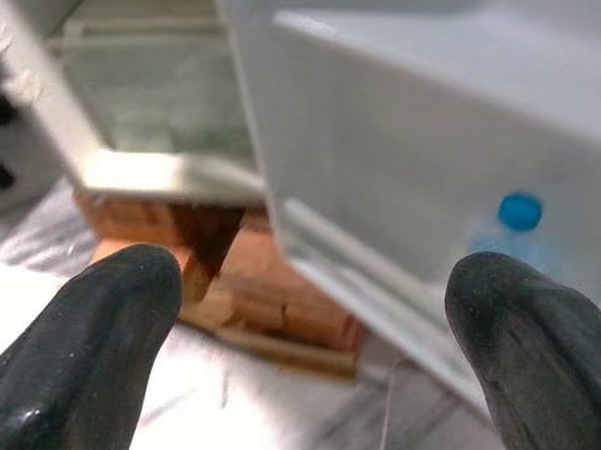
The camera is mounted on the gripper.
Operator: Is the gap between the camera and pixel (354, 429) smaller than 50cm? Format: JSON
Robot: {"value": false}
Operator: how far away is pixel (274, 438) from the camera in this shot
In cm, please. Format: JSON
Robot: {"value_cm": 78.5}
Operator: What's the distance to pixel (67, 300) from the camera position? In cm, please. Format: JSON
Robot: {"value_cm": 7.0}
Operator: I want the one farther from the camera, pixel (192, 133) or pixel (504, 273). Format: JSON
Robot: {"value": "pixel (192, 133)"}
Operator: Camera-to-pixel (72, 113) range? In cm, please. Format: JSON
Robot: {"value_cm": 81.0}
Operator: Distance between pixel (67, 300) and pixel (354, 429) please
In cm, please. Format: JSON
Robot: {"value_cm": 79.3}
Operator: the depth at pixel (147, 356)? In cm, please. Format: JSON
Robot: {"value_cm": 8.4}
